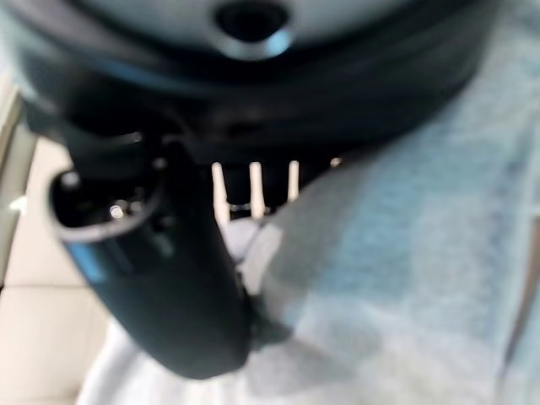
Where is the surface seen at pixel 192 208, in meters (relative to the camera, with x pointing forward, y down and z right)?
(0.061, -0.001, -0.018)

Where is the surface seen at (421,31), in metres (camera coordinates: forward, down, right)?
(0.042, -0.030, 0.025)

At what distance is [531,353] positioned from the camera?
7.0 centimetres

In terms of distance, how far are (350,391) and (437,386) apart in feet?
0.082

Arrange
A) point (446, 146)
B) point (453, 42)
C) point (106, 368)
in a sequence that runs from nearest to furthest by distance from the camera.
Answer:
point (453, 42)
point (446, 146)
point (106, 368)

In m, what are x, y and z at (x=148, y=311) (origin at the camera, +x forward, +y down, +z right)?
(0.064, 0.025, -0.030)

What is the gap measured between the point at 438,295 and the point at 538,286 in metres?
0.027

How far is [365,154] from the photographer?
0.254ft

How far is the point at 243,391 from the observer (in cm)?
9.6

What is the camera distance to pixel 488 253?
2.80 inches

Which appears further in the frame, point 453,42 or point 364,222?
point 364,222

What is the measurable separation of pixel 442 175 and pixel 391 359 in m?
0.057

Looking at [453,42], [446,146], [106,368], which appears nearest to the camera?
[453,42]

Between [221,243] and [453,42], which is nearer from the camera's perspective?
[453,42]

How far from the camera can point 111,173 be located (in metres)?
0.057

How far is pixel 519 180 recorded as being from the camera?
68mm

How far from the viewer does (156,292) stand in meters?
0.061

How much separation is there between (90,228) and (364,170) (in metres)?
0.072

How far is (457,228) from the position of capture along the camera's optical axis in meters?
0.071

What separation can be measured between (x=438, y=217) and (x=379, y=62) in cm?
4.8

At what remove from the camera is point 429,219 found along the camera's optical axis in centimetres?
7.2
